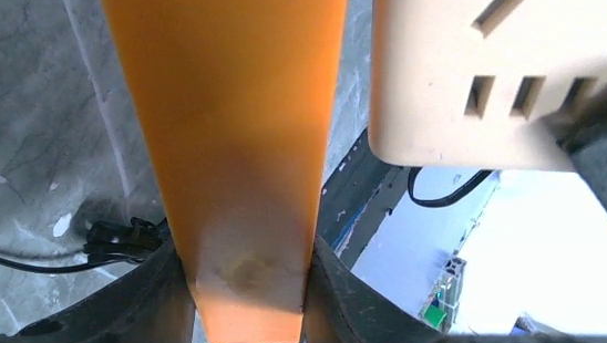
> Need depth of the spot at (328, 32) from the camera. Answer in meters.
0.065 meters
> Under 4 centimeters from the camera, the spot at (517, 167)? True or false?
false
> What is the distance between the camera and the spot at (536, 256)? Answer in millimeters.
866 millimeters
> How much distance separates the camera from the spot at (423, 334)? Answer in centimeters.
7.5 centimeters
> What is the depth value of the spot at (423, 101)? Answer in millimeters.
69 millimeters
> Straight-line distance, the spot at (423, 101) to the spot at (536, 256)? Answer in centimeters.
90.4 centimeters
